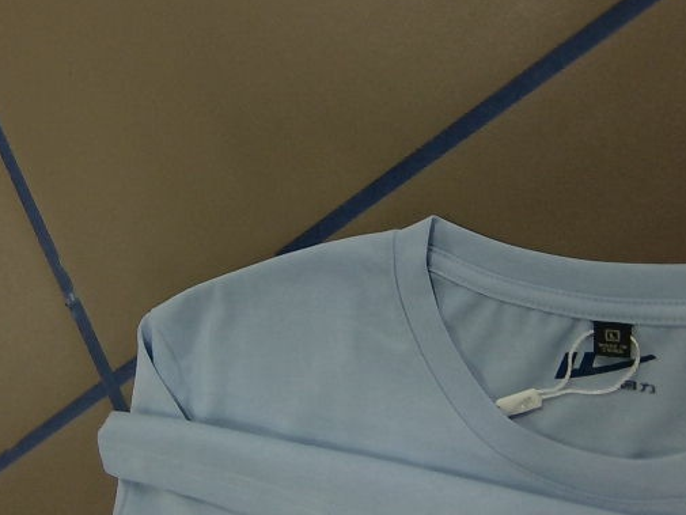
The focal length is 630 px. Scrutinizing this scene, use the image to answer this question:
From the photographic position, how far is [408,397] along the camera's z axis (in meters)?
0.308

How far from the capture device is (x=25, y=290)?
408 millimetres

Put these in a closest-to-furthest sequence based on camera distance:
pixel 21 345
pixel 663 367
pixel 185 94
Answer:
pixel 663 367 < pixel 185 94 < pixel 21 345

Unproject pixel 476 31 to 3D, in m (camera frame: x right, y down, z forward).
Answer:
(0.063, -0.107, 0.299)

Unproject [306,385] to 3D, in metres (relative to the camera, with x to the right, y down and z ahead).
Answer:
(-0.019, 0.066, 0.328)

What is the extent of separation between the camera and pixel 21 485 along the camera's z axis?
404 mm

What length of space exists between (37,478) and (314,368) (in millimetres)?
213

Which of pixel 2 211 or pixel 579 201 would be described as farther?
pixel 2 211

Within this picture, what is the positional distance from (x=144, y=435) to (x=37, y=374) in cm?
10.3

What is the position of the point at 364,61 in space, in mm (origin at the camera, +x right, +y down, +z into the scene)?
(11, -100, 320)

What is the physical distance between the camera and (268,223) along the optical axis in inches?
13.33

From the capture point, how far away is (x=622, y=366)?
0.271m

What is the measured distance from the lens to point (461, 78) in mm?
301

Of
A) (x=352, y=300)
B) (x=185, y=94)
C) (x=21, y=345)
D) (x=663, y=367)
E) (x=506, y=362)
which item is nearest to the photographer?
(x=663, y=367)

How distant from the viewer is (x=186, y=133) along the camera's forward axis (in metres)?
0.361

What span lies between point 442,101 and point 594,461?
0.176 meters

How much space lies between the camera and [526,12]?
0.952 feet

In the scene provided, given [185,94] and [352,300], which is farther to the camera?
[185,94]

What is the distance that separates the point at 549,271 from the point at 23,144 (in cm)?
34.3

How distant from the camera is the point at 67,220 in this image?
1.297 ft

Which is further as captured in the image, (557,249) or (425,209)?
(425,209)

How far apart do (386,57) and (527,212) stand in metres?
0.105

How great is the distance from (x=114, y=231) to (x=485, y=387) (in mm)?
235
